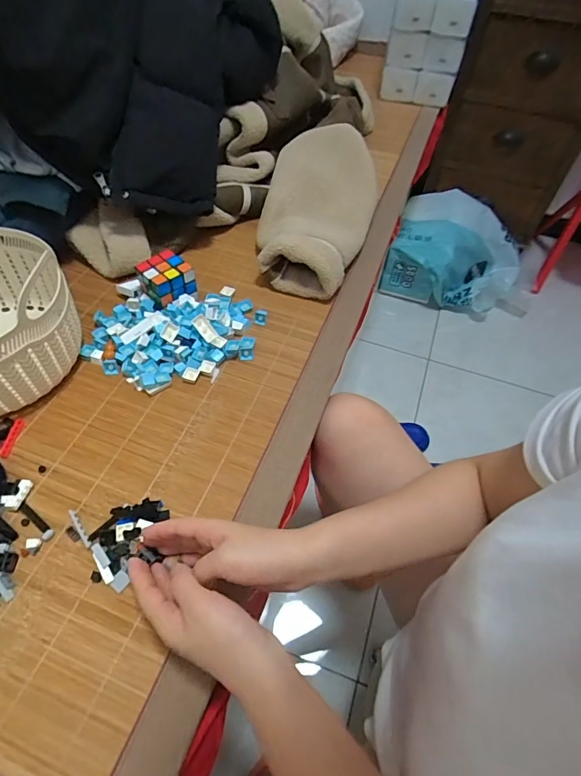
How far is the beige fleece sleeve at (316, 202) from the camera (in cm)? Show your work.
Opposite edges: (346, 124), (292, 295)
Real span ≈ 30.5 cm
Span in pixels = √((346 - 292)² + (295 - 124)²) = 179 px
Focal length ≈ 420 px
Distance from the camera = focal length · real span / span in pixels = 420 · 30.5 / 179 = 71.6 cm
